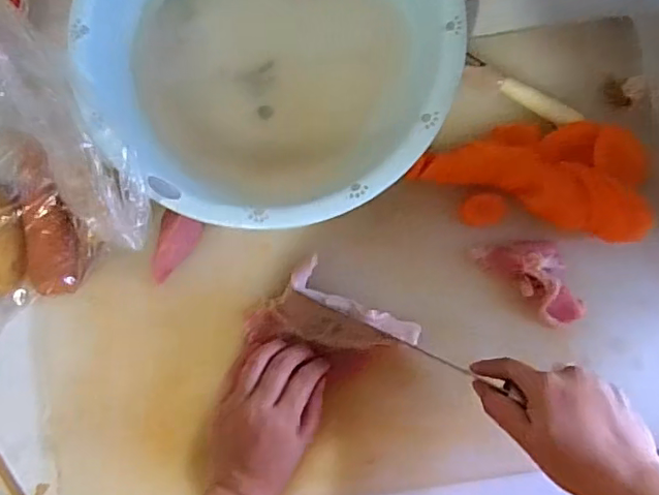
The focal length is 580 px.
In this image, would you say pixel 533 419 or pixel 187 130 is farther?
pixel 187 130

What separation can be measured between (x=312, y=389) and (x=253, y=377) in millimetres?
52

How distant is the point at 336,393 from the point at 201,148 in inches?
9.95

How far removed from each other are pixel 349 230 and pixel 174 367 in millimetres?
214

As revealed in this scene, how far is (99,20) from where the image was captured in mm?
460

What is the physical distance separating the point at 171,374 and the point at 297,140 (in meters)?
0.255

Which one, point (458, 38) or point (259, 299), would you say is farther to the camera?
point (259, 299)

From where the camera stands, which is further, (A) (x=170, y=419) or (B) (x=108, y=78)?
(A) (x=170, y=419)

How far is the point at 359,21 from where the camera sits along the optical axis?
535 mm

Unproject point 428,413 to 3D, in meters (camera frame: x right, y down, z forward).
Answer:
(0.091, 0.153, 0.563)

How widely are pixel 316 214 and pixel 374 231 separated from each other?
0.377 ft

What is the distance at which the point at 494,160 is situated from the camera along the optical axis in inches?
20.85

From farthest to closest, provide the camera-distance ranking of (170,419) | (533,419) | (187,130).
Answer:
(170,419) > (187,130) > (533,419)

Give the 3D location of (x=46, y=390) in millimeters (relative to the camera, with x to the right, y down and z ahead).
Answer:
(-268, 134, 548)

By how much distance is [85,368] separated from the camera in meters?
0.552

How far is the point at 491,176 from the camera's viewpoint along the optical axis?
1.750 ft

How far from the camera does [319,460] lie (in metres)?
0.546

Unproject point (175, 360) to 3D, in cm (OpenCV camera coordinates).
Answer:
(-14.9, 10.7, 56.2)

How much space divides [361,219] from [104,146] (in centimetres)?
23.8

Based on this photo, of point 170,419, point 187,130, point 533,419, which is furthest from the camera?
point 170,419

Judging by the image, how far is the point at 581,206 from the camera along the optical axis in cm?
52.3

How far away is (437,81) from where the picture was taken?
1.491ft

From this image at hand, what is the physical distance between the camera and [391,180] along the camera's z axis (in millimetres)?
448
